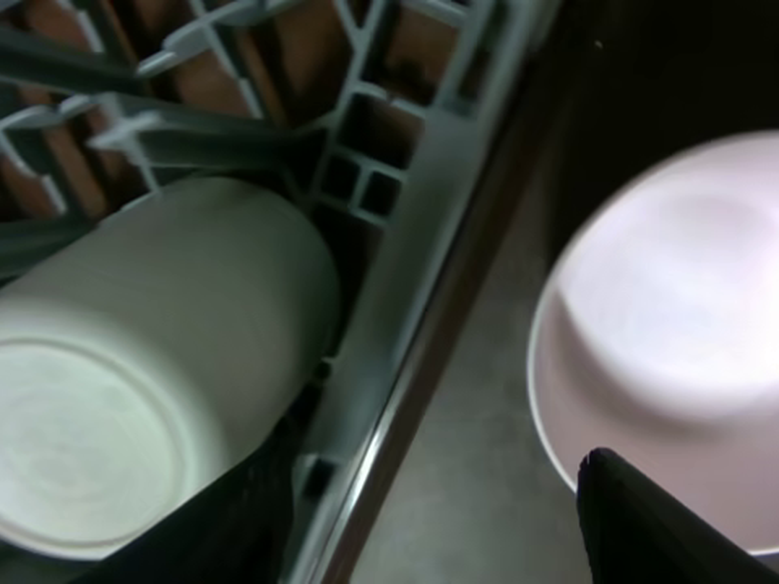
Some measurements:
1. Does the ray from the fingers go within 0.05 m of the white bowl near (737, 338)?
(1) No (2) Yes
1
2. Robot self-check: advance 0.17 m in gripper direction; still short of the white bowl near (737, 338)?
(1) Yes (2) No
2
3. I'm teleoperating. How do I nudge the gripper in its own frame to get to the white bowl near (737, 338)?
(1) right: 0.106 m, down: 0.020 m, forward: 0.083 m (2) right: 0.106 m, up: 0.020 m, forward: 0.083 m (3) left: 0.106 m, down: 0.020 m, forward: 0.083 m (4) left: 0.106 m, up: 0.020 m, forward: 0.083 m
1
